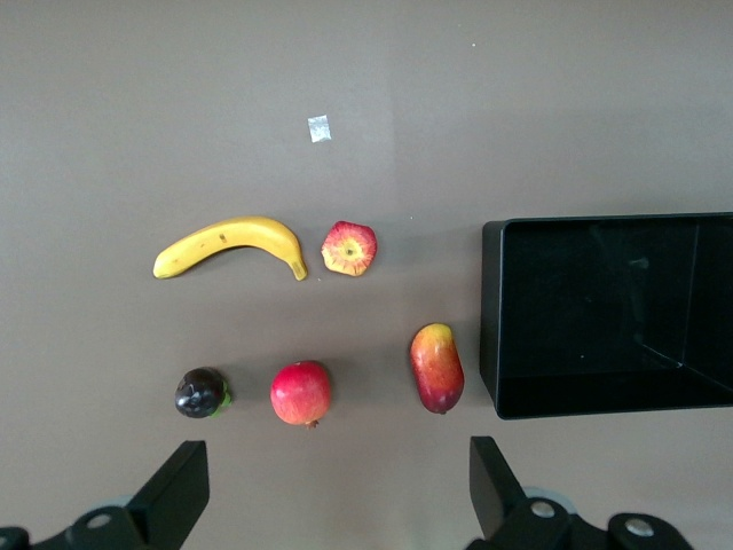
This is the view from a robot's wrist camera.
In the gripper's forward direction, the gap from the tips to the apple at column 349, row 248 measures 36.4 cm.
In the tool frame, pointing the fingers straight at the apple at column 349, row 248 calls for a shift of 1.4 cm left and 6.8 cm up.
